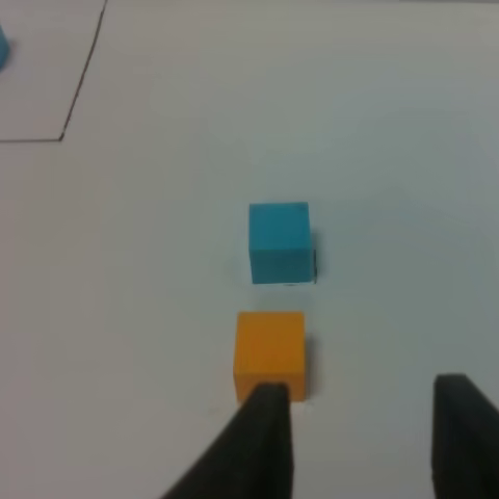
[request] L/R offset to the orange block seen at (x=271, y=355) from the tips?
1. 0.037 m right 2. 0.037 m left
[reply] 2. 0.037 m left
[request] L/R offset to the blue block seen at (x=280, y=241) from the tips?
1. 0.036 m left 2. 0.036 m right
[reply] 1. 0.036 m left
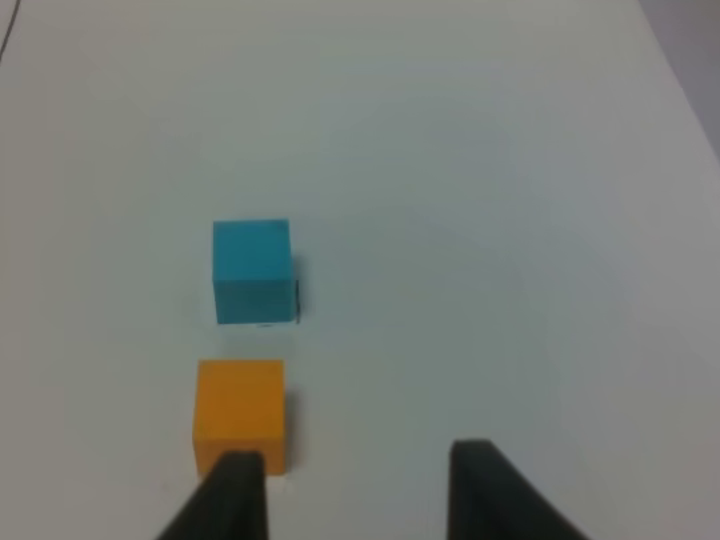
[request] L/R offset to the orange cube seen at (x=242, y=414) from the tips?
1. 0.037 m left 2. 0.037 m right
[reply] 1. 0.037 m left
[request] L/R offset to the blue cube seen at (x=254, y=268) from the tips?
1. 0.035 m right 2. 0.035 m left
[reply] 2. 0.035 m left
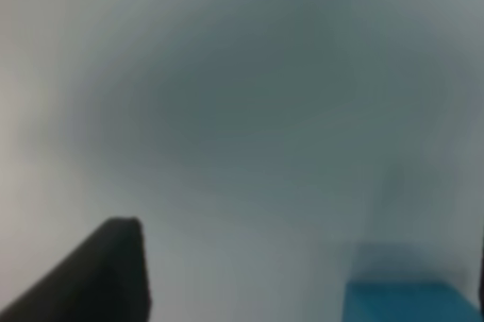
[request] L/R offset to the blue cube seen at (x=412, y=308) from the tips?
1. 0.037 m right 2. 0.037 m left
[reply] 1. 0.037 m right
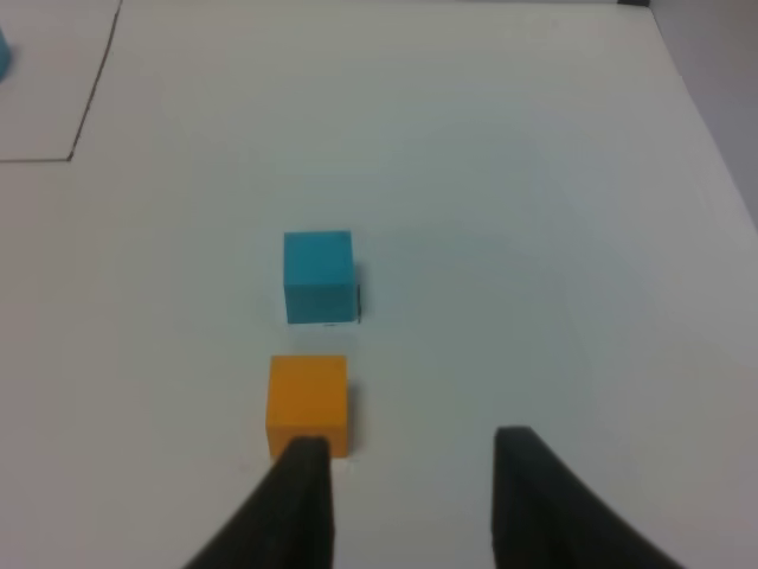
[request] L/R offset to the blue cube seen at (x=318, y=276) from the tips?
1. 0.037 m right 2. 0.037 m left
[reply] 2. 0.037 m left
